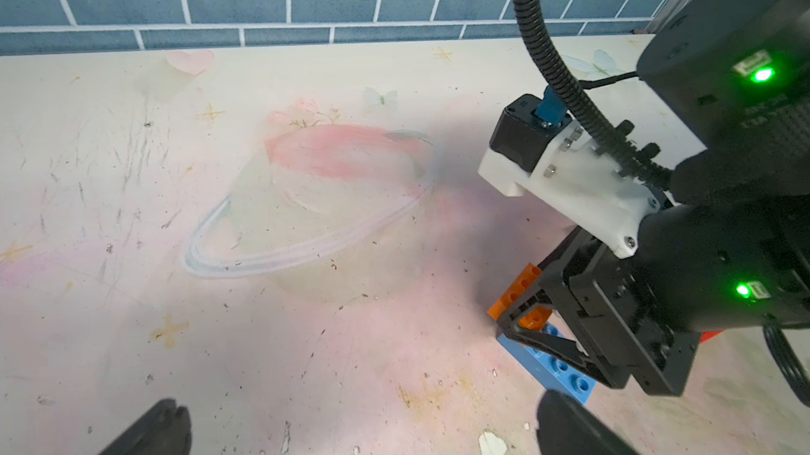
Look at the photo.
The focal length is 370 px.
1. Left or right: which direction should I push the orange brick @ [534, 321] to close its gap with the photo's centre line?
Left.
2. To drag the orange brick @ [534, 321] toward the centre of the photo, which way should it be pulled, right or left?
Left.
